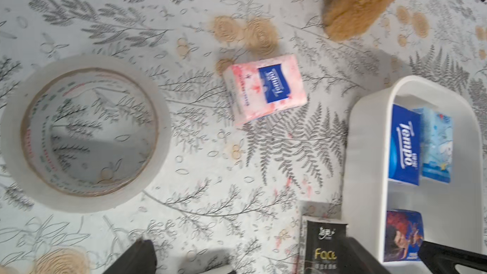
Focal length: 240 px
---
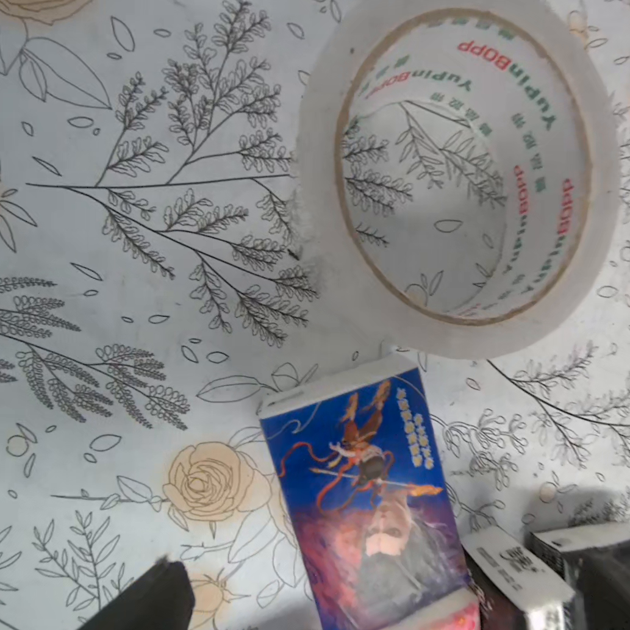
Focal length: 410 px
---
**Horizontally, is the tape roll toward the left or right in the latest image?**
right

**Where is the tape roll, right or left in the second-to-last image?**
left

